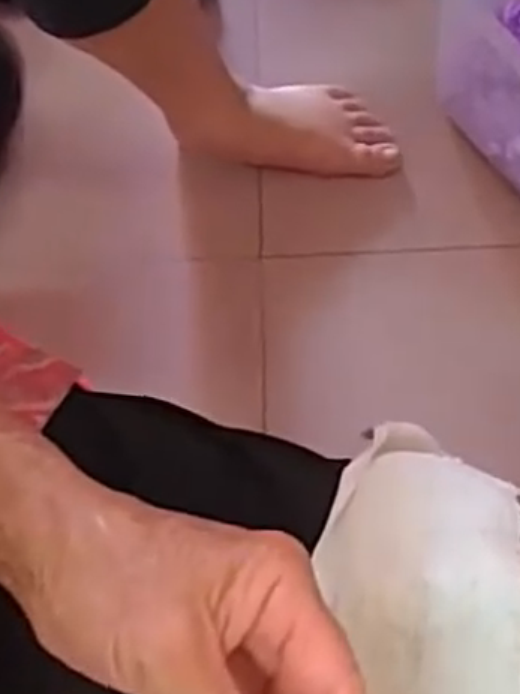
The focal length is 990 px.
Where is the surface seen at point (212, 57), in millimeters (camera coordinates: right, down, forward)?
(-40, -247, 845)

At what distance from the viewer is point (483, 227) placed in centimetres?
94.7

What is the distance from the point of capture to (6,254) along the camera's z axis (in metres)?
0.97

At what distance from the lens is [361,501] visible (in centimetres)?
43.9

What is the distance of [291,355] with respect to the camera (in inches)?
38.52

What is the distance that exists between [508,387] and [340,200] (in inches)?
9.72

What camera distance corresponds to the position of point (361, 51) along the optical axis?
1.03 meters

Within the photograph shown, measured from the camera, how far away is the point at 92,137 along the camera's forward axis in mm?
1140

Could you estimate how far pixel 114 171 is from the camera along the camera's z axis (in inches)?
43.77

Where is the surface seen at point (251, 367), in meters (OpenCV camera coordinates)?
(-0.007, 0.019, 0.984)

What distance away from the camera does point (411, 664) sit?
390mm

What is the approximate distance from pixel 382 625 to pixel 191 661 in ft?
0.37

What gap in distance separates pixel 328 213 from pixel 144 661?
70.2cm

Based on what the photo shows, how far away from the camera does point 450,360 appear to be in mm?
968

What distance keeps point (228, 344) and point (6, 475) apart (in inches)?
25.15

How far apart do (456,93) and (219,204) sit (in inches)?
10.70

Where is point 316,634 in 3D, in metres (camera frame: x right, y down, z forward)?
(0.019, 0.090, 0.321)
